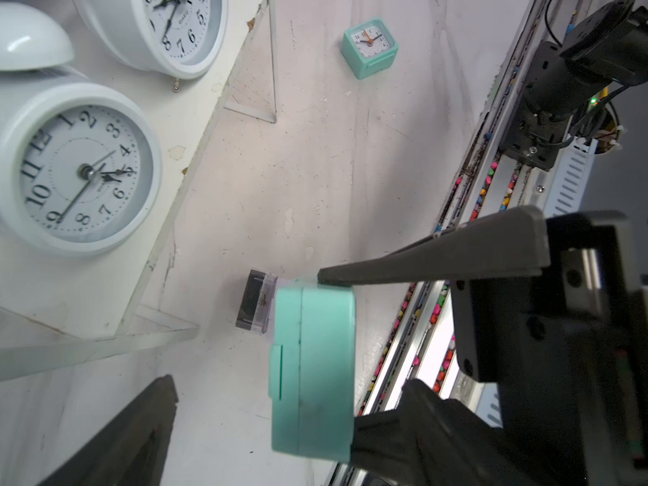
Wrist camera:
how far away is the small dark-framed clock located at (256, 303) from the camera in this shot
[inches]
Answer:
10.8 in.
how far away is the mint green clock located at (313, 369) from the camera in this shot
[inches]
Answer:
3.9 in.
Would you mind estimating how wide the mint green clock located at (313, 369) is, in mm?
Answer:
32 mm.
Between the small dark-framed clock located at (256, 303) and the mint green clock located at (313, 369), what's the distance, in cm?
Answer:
18.2 cm.
